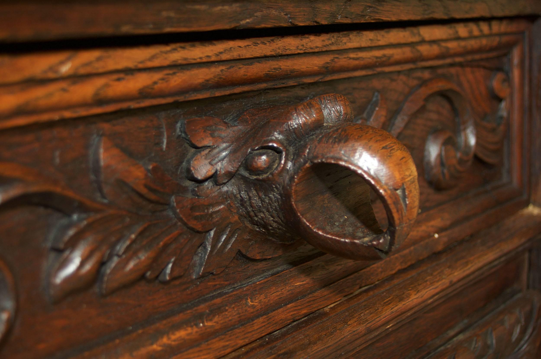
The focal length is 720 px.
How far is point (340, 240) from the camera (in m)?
0.307
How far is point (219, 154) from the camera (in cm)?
31.1
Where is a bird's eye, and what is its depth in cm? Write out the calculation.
Location: (262, 162)
Opposite edges: (245, 167), (279, 156)
Size in the image = √((279 - 245)² + (167 - 156)²) = 36 px
True size ≈ 1.6 cm
Distance = focal length · true size / size in the image = 720 · 1.6 / 36 = 32.0 cm
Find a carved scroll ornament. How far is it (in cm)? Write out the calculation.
Location: (467, 132)
Opposite edges: (423, 161), (508, 85)
Size in the image = √((508 - 423)² + (161 - 85)²) = 114 px
True size ≈ 7.0 cm
Distance = focal length · true size / size in the image = 720 · 7.0 / 114 = 44.2 cm
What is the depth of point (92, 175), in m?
0.279
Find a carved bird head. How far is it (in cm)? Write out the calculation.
Location: (300, 175)
Opposite edges: (191, 157), (414, 194)
Size in the image = √((414 - 191)² + (194 - 157)²) = 226 px
True size ≈ 9.8 cm
Distance = focal length · true size / size in the image = 720 · 9.8 / 226 = 31.2 cm
